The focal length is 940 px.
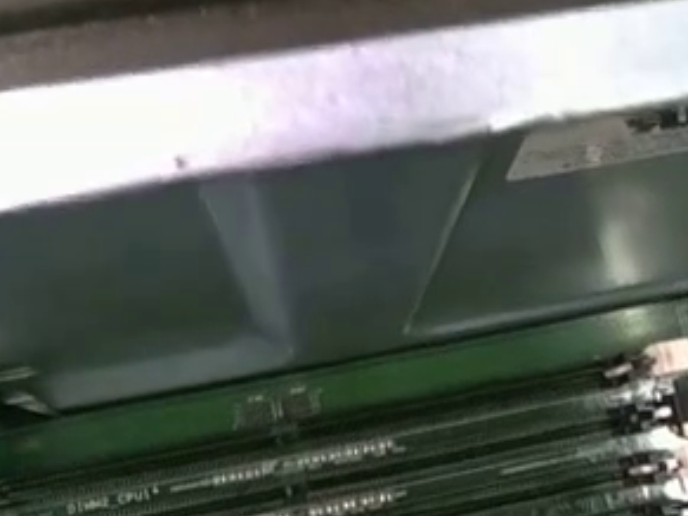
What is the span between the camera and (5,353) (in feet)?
0.492

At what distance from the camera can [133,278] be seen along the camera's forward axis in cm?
11.9

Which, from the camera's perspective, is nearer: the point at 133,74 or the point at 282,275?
the point at 133,74

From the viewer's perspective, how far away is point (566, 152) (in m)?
0.097

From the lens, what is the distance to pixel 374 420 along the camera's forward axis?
0.194 metres

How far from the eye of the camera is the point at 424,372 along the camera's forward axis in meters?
0.196

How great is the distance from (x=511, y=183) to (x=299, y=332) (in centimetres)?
6.9

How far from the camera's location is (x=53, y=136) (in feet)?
0.170

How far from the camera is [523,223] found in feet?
0.395

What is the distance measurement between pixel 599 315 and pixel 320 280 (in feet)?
0.292

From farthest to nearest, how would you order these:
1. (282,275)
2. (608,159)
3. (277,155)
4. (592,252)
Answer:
(592,252), (282,275), (608,159), (277,155)

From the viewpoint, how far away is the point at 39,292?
11.9 cm

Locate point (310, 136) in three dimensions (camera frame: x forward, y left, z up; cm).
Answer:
(5.2, 0.2, 0.7)

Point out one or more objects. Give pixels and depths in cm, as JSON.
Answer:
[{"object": "grey sheet-metal case wall", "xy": [377, 143], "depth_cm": 5.2}]

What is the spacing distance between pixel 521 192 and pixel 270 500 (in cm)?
10.5

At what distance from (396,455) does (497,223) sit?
8.7 centimetres

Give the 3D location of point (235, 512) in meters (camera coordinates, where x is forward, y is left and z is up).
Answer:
(0.189, 0.021, -0.050)

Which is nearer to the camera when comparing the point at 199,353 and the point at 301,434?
the point at 199,353
